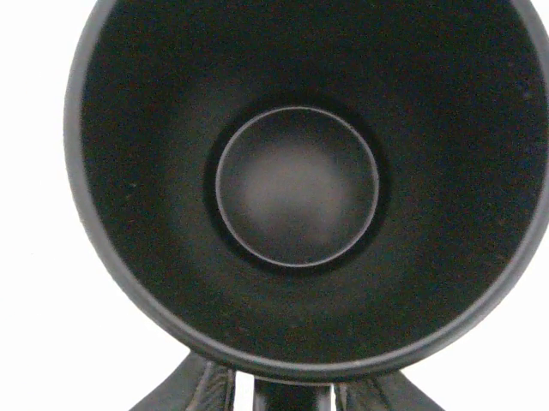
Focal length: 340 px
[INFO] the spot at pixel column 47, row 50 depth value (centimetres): 16.3
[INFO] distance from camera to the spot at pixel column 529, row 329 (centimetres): 14.8
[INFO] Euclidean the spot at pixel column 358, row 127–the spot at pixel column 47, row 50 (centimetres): 15.5
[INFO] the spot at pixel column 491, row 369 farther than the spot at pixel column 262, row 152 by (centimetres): 2.3
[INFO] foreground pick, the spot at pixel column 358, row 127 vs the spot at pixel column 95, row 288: spot at pixel column 358, row 127
